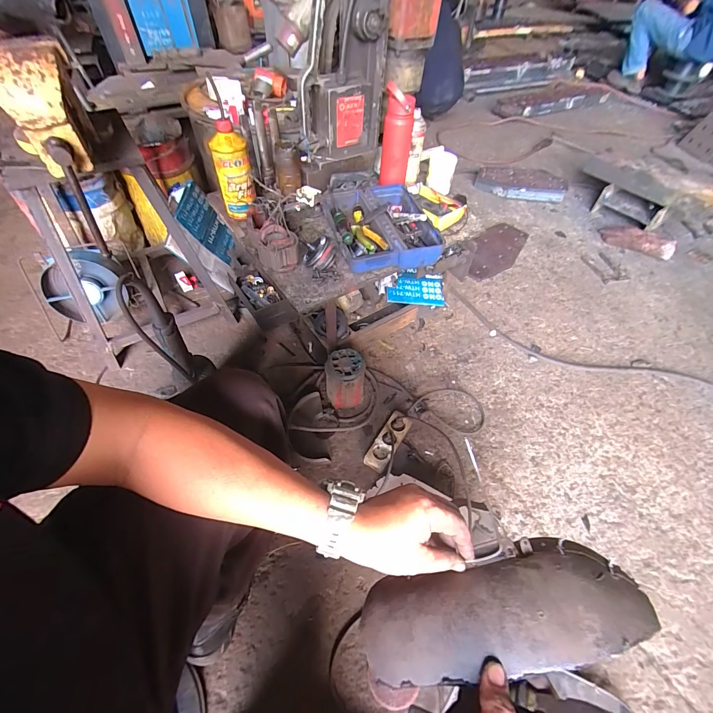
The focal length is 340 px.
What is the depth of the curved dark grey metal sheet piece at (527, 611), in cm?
32.5
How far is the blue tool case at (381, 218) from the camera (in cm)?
85.4
